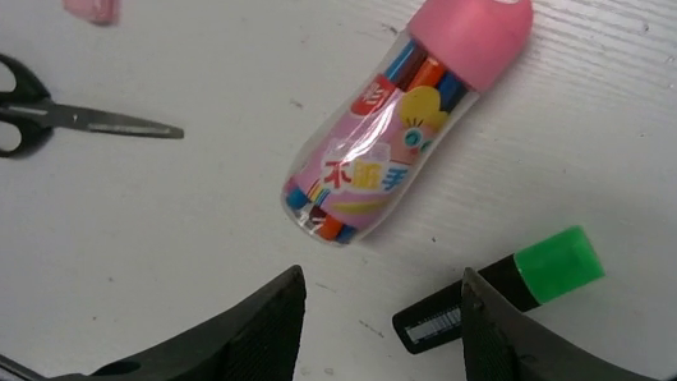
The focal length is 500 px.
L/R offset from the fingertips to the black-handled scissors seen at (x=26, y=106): Left 22.5 centimeters.
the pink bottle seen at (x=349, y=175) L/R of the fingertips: Left.
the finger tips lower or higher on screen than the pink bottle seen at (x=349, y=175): Lower.
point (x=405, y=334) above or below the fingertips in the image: Below.
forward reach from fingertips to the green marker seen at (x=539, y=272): 4.5 centimeters.
